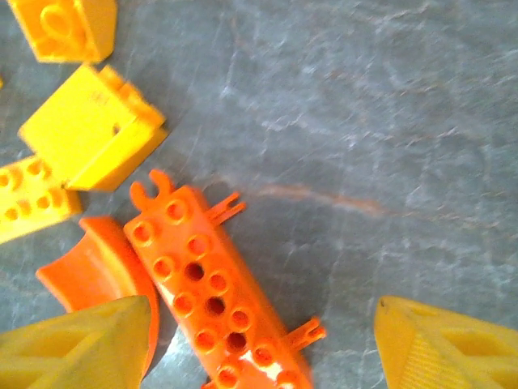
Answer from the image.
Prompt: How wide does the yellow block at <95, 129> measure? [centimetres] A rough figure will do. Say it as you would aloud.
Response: Five centimetres.

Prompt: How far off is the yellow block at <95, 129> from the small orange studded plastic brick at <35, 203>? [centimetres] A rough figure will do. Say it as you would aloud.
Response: Five centimetres.

